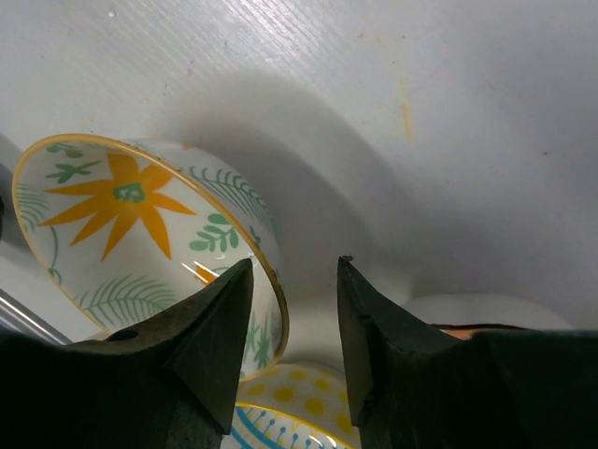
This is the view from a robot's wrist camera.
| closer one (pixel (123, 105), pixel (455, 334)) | pixel (455, 334) |
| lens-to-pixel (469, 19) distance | 106 mm |
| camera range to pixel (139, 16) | 141 mm |
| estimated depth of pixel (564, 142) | 116 mm |
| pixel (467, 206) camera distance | 139 mm |
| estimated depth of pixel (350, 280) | 115 mm |
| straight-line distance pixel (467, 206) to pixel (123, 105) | 155 mm |
